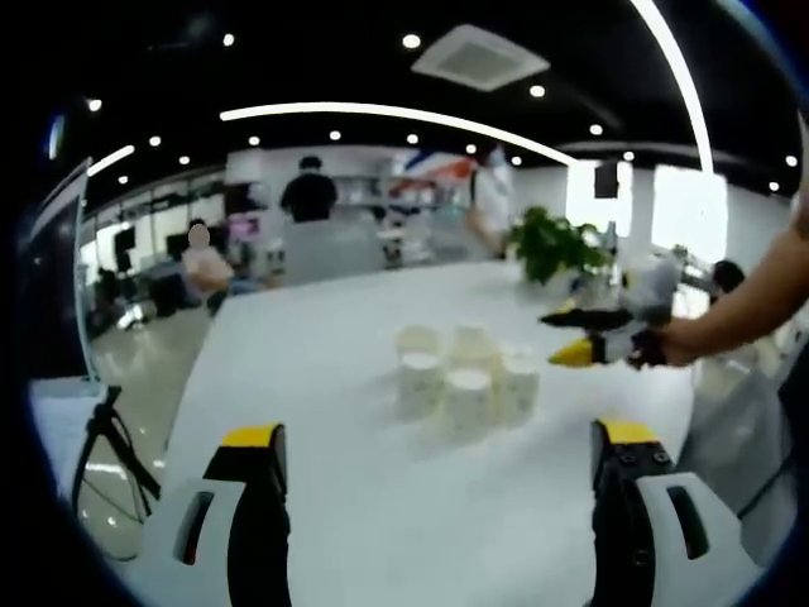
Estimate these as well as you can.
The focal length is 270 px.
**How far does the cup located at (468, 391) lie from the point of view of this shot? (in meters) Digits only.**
0.294

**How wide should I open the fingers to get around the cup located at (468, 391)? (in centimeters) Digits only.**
5.8

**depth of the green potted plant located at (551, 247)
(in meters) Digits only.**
0.744

